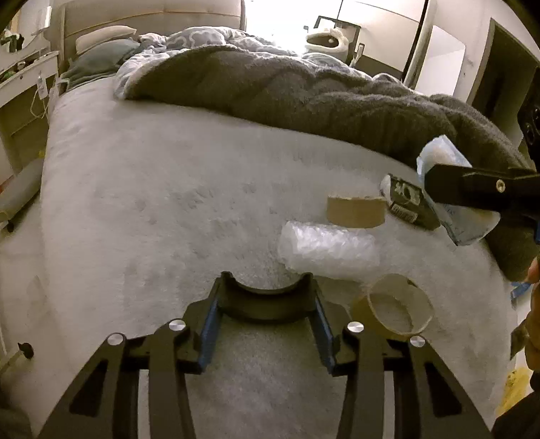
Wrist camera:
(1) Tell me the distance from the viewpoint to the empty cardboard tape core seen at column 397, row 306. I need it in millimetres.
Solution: 127 mm, roughly.
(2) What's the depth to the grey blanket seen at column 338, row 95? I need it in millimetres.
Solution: Maybe 258 mm.
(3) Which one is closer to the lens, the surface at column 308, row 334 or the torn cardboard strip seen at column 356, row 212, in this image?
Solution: The surface at column 308, row 334 sits closer.
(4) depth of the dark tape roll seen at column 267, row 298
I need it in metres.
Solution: The camera is 0.110 m from the dark tape roll seen at column 267, row 298.
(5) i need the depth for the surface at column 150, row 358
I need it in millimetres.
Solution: About 53 mm.
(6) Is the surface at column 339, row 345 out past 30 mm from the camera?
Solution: Yes.
